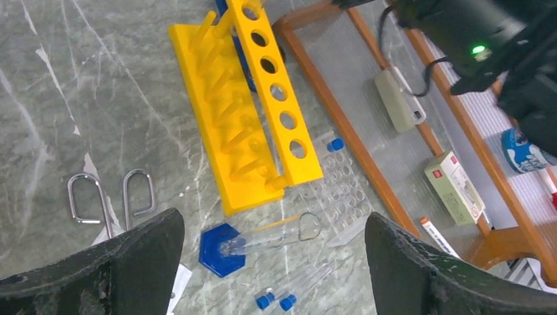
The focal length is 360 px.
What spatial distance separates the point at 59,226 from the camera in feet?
1.057

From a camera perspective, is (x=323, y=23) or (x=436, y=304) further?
(x=323, y=23)

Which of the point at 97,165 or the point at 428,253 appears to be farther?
the point at 97,165

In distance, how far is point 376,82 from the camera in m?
0.593

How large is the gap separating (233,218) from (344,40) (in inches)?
14.32

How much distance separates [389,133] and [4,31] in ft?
1.679

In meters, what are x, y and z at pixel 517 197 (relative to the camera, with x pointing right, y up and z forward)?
(0.305, -0.051, 0.448)

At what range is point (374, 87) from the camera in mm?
611

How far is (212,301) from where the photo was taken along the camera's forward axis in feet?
1.210

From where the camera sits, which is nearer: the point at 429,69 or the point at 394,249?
the point at 394,249

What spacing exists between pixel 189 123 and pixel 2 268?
217mm

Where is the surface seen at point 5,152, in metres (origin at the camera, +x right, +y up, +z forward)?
(-0.238, 0.004, 0.320)

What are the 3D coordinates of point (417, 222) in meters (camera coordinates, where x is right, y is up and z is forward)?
(0.215, -0.100, 0.551)

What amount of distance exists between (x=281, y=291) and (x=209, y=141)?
0.188 meters

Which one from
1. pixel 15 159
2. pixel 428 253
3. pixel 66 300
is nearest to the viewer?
pixel 66 300

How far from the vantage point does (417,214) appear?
561 millimetres

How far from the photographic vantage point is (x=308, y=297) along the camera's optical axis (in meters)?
0.427

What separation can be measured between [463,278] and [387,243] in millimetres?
35

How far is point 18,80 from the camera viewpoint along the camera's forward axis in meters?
0.344

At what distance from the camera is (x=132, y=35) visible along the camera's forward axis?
0.418 m

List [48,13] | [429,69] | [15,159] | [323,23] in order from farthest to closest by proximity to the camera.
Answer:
[323,23] → [429,69] → [48,13] → [15,159]

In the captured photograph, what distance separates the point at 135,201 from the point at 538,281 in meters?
0.785

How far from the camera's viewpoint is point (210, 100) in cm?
42.6
